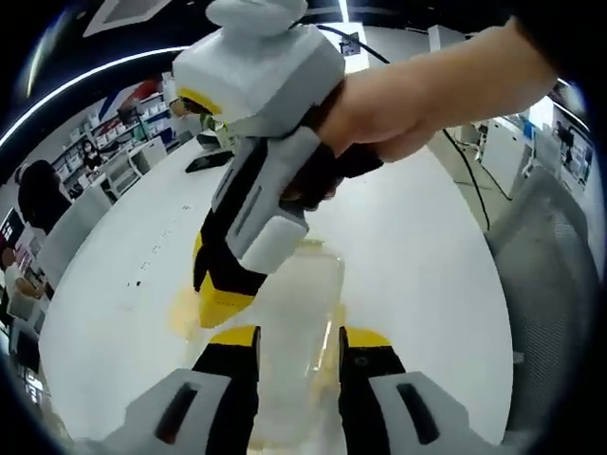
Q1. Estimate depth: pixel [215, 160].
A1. ~568 mm

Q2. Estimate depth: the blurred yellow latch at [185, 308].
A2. ~228 mm

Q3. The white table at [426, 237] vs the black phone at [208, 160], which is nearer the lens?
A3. the white table

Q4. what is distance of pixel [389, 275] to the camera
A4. ~225 mm

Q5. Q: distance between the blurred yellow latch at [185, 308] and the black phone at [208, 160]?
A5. ~516 mm

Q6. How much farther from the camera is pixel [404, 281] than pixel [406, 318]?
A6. ~32 mm

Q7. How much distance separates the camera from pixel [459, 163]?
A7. ~1908 mm

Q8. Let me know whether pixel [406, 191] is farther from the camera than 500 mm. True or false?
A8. false

